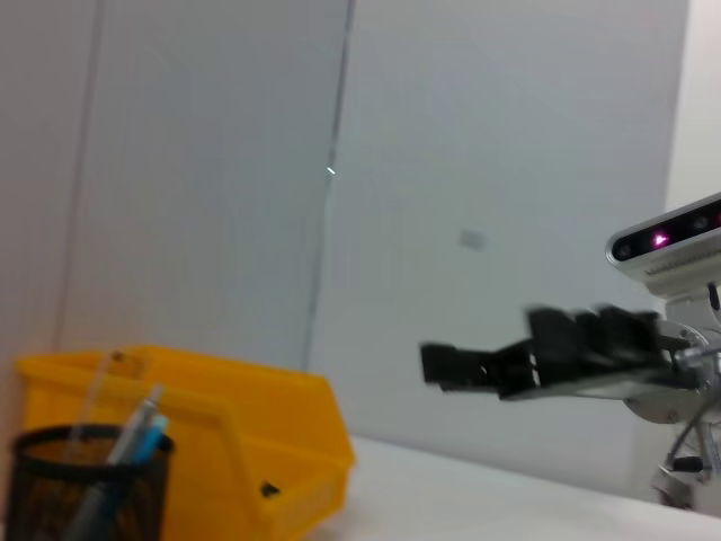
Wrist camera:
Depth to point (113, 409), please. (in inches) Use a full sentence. The camera sees point (113, 409) at a depth of 18.3 in.
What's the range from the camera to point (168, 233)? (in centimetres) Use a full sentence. From where the picture was taken, point (168, 233) is about 63.2 cm away.
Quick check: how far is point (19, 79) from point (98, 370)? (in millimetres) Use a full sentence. The distance from point (19, 79) to point (98, 370) is 229 mm.
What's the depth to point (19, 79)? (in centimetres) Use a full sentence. The estimated depth of point (19, 79) from the camera is 47.7 cm.
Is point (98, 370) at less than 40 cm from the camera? No.
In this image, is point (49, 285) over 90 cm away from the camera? No.
